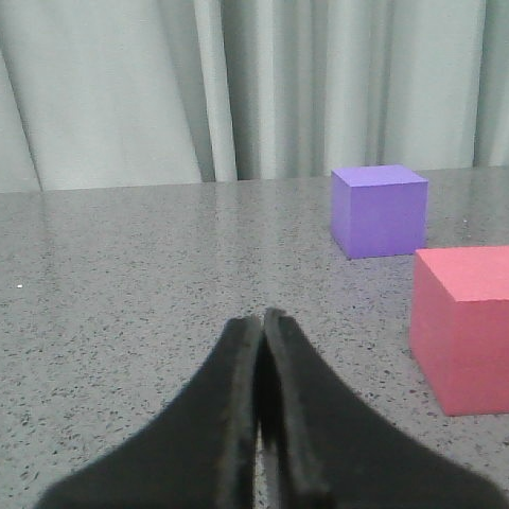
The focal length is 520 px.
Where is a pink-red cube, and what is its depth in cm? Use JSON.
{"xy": [497, 329], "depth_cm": 22.4}
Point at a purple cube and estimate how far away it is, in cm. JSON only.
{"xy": [378, 209], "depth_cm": 40.0}
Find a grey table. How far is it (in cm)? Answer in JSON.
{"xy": [110, 275], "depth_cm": 40.2}
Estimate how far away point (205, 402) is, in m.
0.079
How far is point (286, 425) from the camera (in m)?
0.076
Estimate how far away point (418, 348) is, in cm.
27.7
